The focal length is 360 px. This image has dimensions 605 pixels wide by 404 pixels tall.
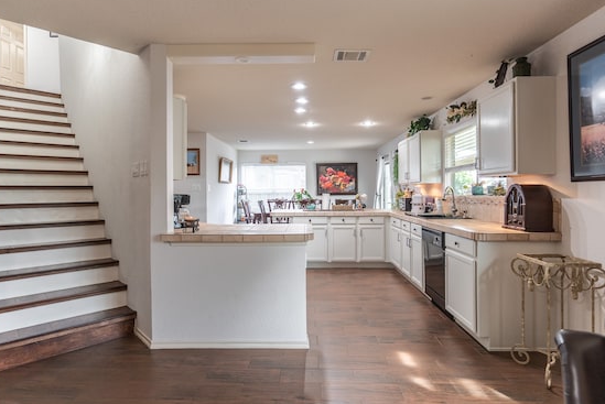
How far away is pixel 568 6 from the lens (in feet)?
6.95

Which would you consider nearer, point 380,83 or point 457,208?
point 380,83

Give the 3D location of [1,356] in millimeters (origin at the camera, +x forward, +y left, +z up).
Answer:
(2408, 1951, -999)

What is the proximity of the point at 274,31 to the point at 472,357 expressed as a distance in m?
2.64

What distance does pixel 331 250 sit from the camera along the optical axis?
17.8 ft

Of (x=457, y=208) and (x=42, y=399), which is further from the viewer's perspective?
(x=457, y=208)

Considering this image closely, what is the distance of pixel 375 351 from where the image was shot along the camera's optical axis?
8.71 feet

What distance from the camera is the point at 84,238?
351cm

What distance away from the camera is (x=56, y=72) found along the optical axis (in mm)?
5570

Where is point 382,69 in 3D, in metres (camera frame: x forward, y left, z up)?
(3.21, -0.72, 1.18)

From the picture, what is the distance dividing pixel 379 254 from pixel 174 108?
358cm

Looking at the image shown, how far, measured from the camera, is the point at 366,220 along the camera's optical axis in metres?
5.40

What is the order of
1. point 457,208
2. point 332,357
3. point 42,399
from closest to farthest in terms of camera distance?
point 42,399, point 332,357, point 457,208

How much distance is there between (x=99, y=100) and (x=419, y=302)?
12.8 feet

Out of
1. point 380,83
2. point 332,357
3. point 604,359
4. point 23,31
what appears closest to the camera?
point 604,359

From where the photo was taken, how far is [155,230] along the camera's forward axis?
2.74 metres

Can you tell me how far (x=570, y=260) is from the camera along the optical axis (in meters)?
2.35

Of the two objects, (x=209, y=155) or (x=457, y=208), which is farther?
(x=209, y=155)

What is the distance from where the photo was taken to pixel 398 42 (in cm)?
260

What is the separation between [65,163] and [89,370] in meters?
2.69

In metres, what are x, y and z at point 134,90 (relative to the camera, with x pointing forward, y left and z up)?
(2.96, 1.37, 0.91)

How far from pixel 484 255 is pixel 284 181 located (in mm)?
7748

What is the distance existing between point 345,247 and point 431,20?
3634 millimetres
